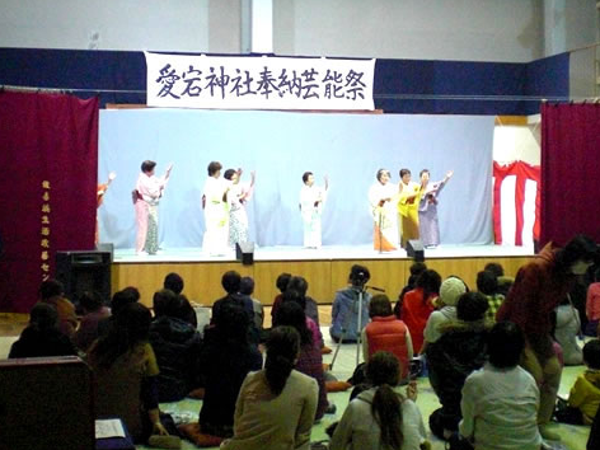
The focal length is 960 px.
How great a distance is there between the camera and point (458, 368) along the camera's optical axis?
5.14m

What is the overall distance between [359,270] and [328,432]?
2.75m

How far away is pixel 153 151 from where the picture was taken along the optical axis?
14504 mm

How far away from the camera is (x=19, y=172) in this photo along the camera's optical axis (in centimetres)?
974

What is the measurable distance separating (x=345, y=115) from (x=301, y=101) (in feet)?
12.8

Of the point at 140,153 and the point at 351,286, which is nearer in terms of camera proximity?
the point at 351,286

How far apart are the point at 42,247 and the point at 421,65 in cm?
768

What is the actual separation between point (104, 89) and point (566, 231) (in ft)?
22.6

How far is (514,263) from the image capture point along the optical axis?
12.0 meters

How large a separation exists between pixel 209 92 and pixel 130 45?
159 inches

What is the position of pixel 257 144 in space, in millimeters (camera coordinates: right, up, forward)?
(-653, 1240, 14848)

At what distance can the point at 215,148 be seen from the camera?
1471cm

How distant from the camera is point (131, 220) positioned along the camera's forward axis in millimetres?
14538

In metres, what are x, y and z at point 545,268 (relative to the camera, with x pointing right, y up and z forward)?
(1.26, -0.22, 4.87)

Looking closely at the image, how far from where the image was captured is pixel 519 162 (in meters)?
15.0

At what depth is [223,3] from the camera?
15.1m

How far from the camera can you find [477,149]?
15863mm

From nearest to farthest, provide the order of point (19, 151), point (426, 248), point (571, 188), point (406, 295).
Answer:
point (406, 295) → point (19, 151) → point (571, 188) → point (426, 248)

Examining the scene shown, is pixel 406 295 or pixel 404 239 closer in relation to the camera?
pixel 406 295

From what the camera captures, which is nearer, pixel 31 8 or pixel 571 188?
pixel 571 188

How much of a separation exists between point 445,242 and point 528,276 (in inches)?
428

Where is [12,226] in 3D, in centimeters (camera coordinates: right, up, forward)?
(-287, -2, 968)

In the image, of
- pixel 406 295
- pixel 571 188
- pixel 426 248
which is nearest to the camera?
pixel 406 295
